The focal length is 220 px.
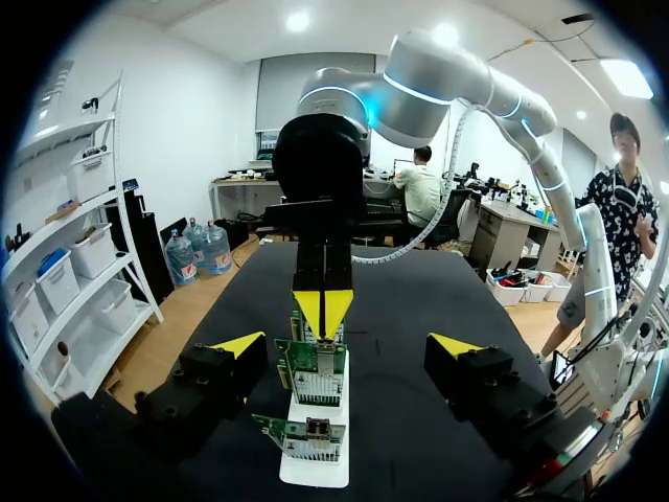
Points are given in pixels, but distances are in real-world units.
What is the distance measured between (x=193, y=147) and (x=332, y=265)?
268.7cm

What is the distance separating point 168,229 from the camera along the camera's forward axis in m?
1.722

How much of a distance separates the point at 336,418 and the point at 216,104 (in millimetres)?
3175

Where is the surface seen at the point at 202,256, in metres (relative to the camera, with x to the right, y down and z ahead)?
(-1.365, 0.010, 1.787)

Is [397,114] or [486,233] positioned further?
[486,233]

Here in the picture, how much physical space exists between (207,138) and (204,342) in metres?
2.727

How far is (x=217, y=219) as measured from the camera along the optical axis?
8.437 ft

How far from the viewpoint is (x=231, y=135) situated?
245.3 centimetres

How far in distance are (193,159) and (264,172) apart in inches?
37.29

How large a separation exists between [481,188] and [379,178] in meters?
1.170

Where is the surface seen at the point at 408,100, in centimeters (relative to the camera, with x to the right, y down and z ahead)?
(7.2, -17.8, 19.9)

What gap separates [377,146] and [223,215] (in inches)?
93.24

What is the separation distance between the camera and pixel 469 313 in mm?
431

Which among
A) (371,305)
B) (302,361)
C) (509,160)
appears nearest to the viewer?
(302,361)

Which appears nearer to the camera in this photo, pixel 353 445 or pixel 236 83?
pixel 353 445

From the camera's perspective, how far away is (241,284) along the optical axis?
48.5cm

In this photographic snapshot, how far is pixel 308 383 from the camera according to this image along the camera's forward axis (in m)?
0.203

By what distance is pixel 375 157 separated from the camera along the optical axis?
9.318 ft

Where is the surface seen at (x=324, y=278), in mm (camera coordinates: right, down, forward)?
(-16, 18, 175)

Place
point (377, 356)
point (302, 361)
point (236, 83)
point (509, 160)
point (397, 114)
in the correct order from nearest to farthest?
1. point (302, 361)
2. point (397, 114)
3. point (377, 356)
4. point (236, 83)
5. point (509, 160)

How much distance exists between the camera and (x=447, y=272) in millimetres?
592

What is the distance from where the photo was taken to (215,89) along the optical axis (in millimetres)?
1805
